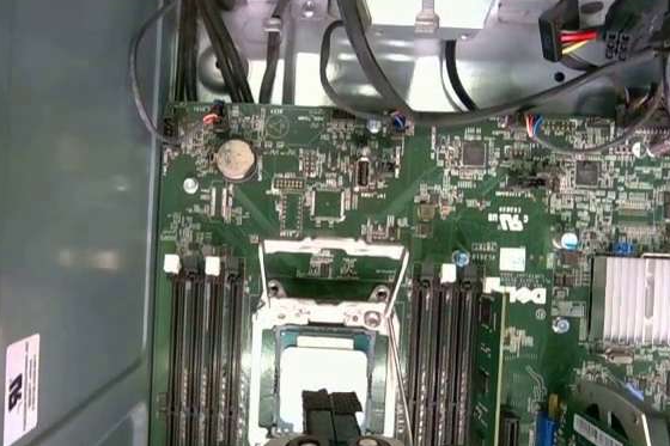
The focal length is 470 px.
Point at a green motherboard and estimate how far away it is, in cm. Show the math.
Location: (497, 223)
Edges: (157, 284), (591, 314)
Apparent span = √((591 - 157)² + (314 - 284)²) = 435 px
Actual span ≈ 22.6 cm
Distance from the camera = focal length × actual span / apparent span = 470 × 22.6 / 435 = 24.4 cm
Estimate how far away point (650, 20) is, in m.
0.154
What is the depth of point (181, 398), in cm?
24.9
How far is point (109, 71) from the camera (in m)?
0.191
